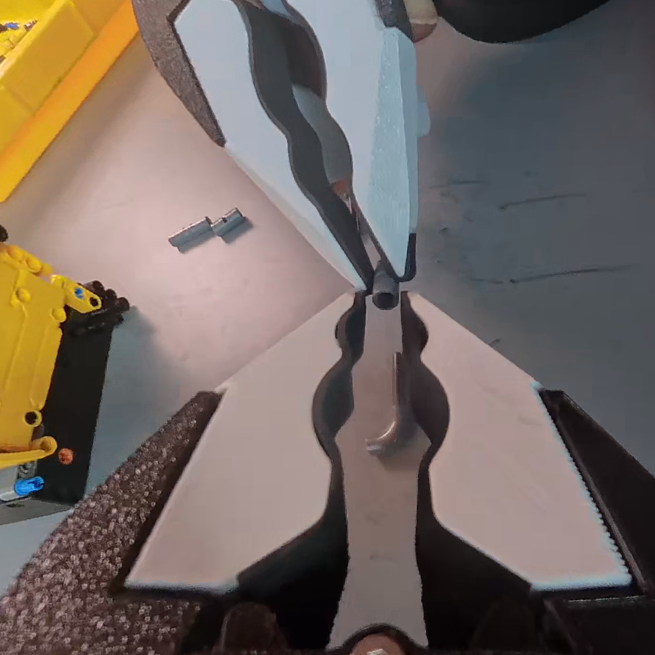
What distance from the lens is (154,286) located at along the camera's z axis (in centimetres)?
27.8

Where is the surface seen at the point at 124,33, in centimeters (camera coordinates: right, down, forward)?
(-14.8, -22.1, 41.3)

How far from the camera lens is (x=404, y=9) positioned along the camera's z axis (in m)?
0.135

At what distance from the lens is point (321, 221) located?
0.495 ft

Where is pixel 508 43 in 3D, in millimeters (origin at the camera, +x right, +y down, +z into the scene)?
(93, -142, 248)

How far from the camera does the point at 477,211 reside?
21.0cm

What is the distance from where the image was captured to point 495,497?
0.235ft

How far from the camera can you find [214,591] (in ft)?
0.210

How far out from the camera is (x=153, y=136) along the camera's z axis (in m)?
0.346

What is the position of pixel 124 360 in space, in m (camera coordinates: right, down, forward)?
(-0.097, 0.017, 0.261)

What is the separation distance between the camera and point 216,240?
273mm

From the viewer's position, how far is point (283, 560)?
0.219ft
